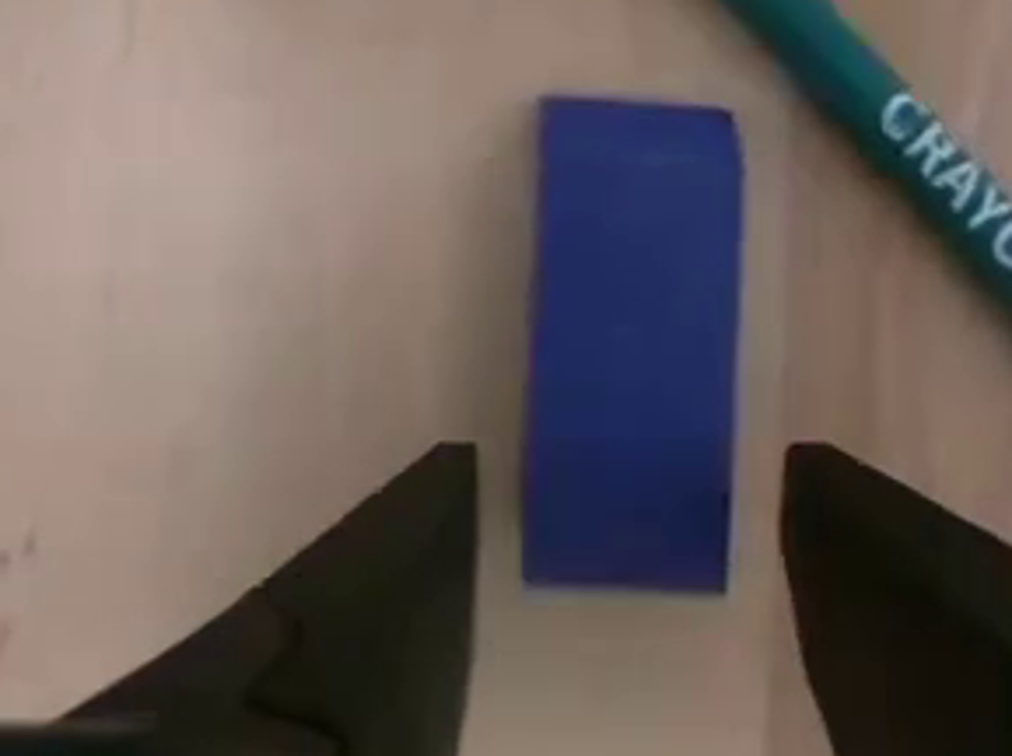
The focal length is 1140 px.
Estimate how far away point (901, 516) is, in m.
0.088
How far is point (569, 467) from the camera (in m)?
0.110
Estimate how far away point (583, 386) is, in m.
0.111
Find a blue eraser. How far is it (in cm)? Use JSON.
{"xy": [635, 337], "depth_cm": 11.1}
